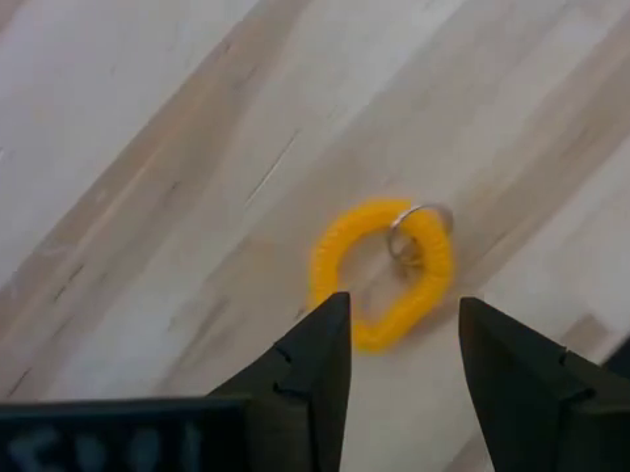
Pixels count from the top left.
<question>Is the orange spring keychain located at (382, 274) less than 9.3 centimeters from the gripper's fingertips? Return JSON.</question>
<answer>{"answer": true}</answer>
